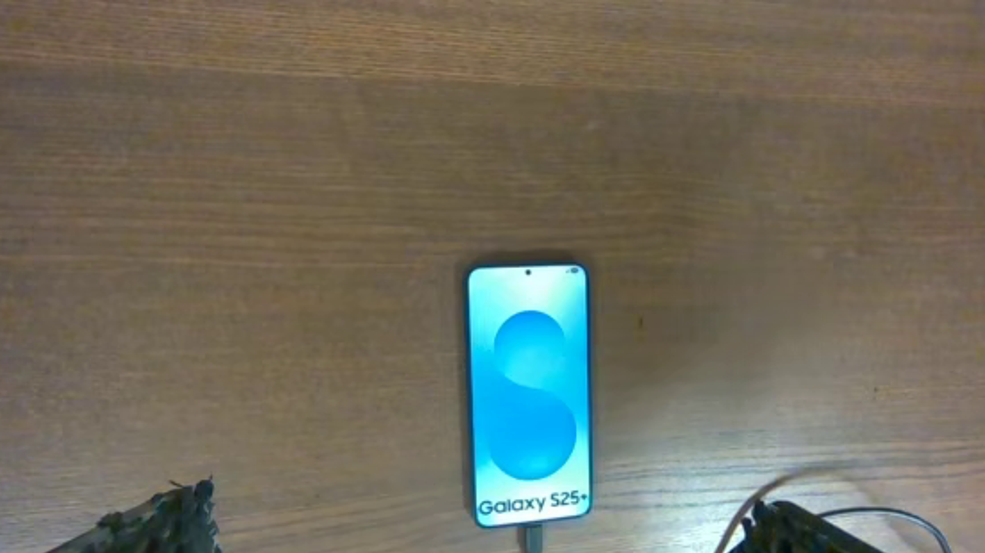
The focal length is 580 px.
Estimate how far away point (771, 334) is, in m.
0.392
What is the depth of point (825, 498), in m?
0.412
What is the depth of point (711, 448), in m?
0.388
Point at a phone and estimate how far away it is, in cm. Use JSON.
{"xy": [529, 300], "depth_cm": 34.2}
